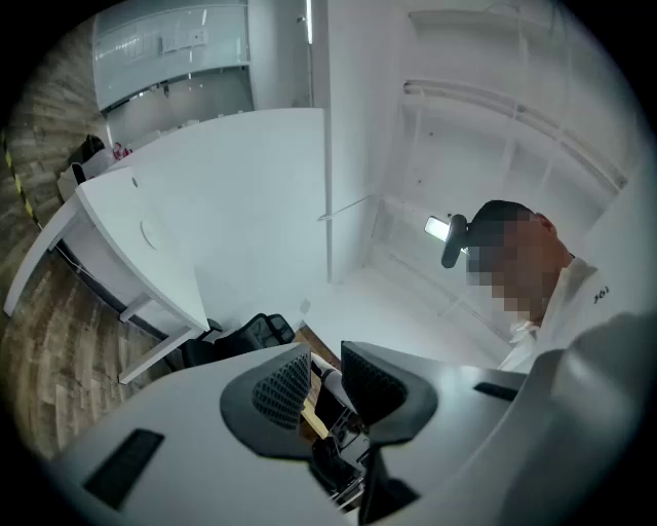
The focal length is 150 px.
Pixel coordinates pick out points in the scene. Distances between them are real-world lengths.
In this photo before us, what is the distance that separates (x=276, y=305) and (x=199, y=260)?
118.6 centimetres

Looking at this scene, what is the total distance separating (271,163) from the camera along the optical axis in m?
1.055

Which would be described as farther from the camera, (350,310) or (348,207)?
(350,310)

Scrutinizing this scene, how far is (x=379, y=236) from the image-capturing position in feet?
8.818

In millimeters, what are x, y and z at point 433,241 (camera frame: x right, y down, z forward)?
(1555, -321, 2022)

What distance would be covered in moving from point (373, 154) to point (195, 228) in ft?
6.646

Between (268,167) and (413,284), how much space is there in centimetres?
267.4

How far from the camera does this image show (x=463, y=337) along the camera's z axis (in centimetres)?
199.2

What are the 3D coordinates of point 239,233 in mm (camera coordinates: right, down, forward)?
(-742, -251, 1184)

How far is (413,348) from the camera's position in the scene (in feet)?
6.482

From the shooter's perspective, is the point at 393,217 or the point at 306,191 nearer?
the point at 306,191

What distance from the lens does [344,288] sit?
2689mm

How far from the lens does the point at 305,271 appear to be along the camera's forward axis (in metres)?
2.067

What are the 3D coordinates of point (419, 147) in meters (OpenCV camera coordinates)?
(1.267, -1.622, 1.677)

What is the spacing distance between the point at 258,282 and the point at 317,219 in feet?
3.159

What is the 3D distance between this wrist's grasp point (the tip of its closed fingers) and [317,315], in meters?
2.383

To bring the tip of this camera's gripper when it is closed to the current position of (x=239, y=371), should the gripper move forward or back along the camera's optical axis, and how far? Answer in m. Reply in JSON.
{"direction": "back", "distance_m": 0.045}

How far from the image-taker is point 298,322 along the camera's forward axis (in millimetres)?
2296

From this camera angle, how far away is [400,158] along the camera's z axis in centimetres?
188.9

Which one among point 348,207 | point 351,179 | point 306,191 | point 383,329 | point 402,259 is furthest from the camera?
point 402,259

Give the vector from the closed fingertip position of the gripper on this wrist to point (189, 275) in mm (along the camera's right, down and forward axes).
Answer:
(-942, 29, 727)

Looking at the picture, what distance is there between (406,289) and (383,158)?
218.3 centimetres

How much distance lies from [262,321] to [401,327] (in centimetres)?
203.0

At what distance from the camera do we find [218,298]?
1.317 metres

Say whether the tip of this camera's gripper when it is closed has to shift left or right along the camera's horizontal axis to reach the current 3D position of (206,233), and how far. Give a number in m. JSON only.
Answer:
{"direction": "left", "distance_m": 0.925}

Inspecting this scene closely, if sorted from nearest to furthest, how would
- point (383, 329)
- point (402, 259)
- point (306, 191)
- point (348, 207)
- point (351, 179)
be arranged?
1. point (306, 191)
2. point (351, 179)
3. point (348, 207)
4. point (383, 329)
5. point (402, 259)

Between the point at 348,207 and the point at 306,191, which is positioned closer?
the point at 306,191
